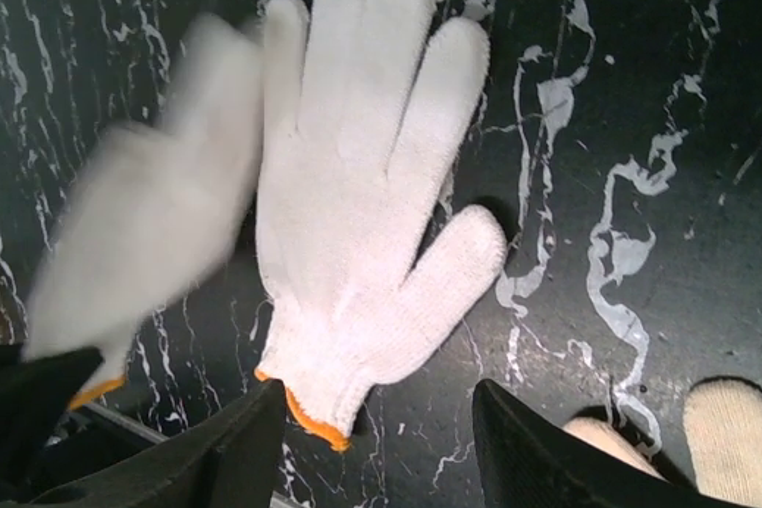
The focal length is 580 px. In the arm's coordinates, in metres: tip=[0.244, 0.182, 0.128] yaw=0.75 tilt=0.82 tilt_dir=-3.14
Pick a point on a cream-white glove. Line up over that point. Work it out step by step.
Cream-white glove: at (160, 196)
Going straight down, the gripper lands at: (556, 290)
Offset right in the picture ≈ -0.179 m
Offset up in the picture ≈ 0.028 m
Picture right, in the arm's axes = (cos(yaw), sin(yaw)) = (cos(0.75), sin(0.75)) = (0.732, 0.682)
Picture up, in the arm's axes = (-sin(yaw), cos(yaw)) = (-0.682, 0.732)
Move = offset right · picture right + offset up · picture up = -0.179 · (0.732, 0.682) + 0.028 · (-0.682, 0.732) = (-0.150, -0.102) m
New position = tip + move = (0.244, 0.182) + (-0.150, -0.102) = (0.094, 0.080) m
Distance to move = √((-0.150)² + (-0.102)²) = 0.181 m
Lined up already (within 0.02 m)? 0.181 ≥ 0.02, so no
